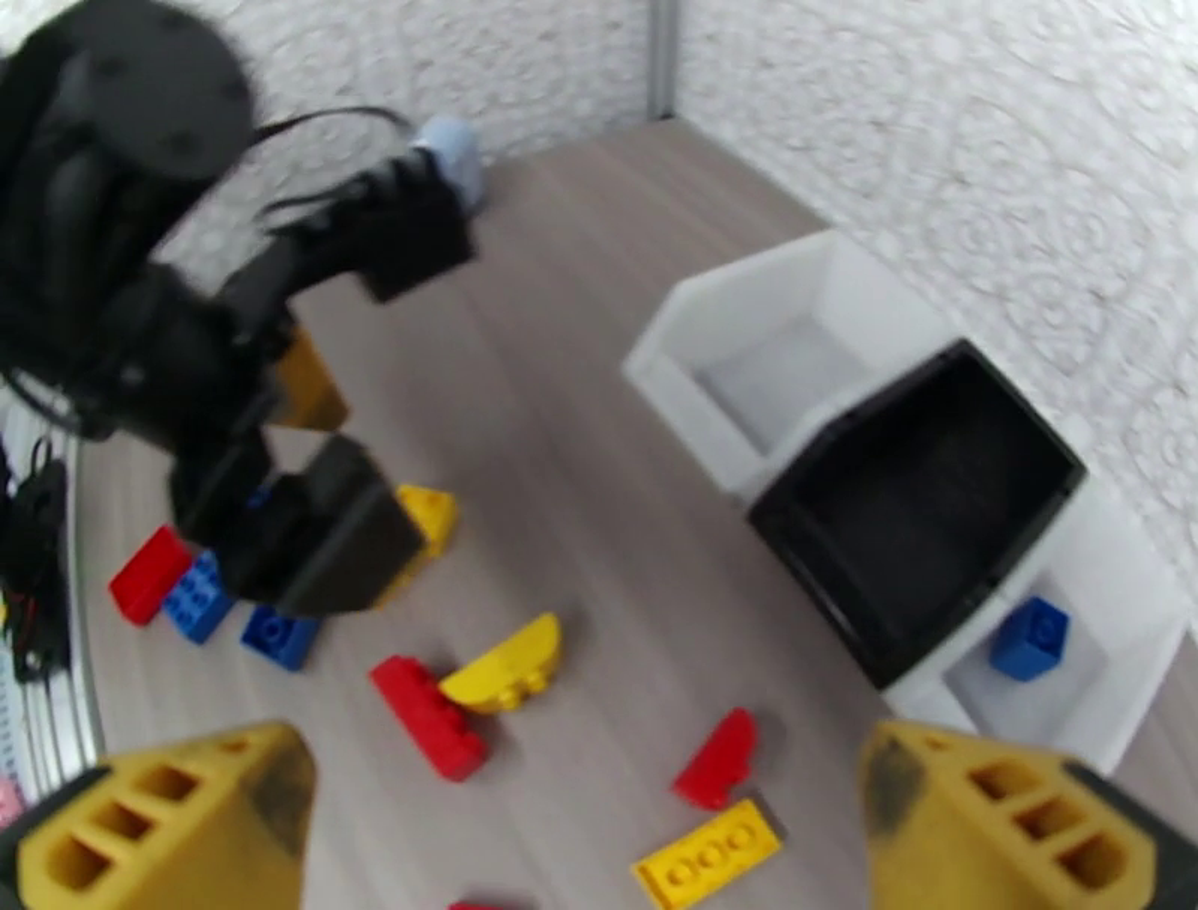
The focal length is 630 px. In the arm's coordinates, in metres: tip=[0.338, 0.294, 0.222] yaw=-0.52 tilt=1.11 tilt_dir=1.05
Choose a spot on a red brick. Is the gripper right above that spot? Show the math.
Red brick: pixel (719, 756)
Going straight down, the gripper lands at: (606, 824)
Gap right in the image ≈ 0.052 m
Gap up in the image ≈ 0.028 m
Image right, in the arm's axes = (cos(yaw), sin(yaw)) = (cos(-0.52), sin(-0.52)) = (0.868, -0.497)
Image up, in the arm's axes = (-sin(yaw), cos(yaw)) = (0.497, 0.868)
Move = gap right × image right + gap up × image up = 0.052 × (0.868, -0.497) + 0.028 × (0.497, 0.868) = (0.059, -0.002) m
Target = tip + move = (0.338, 0.294) + (0.059, -0.002) = (0.397, 0.292) m
Distance to move = √(0.059² + (-0.002)²) = 0.059 m
Lined up (within 0.02 m)? 0.059 ≥ 0.02, so no
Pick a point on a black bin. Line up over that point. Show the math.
Black bin: pixel (921, 509)
Going straight down, the gripper lands at: (606, 824)
Gap right in the image ≈ 0.202 m
Gap up in the image ≈ 0.168 m
Image right, in the arm's axes = (cos(yaw), sin(yaw)) = (cos(-0.52), sin(-0.52)) = (0.868, -0.497)
Image up, in the arm's axes = (-sin(yaw), cos(yaw)) = (0.497, 0.868)
Move = gap right × image right + gap up × image up = 0.202 × (0.868, -0.497) + 0.168 × (0.497, 0.868) = (0.259, 0.045) m
Target = tip + move = (0.338, 0.294) + (0.259, 0.045) = (0.597, 0.339) m
Distance to move = √(0.259² + 0.045²) = 0.263 m
Lined up before moving (within 0.02 m)? 0.263 ≥ 0.02, so no
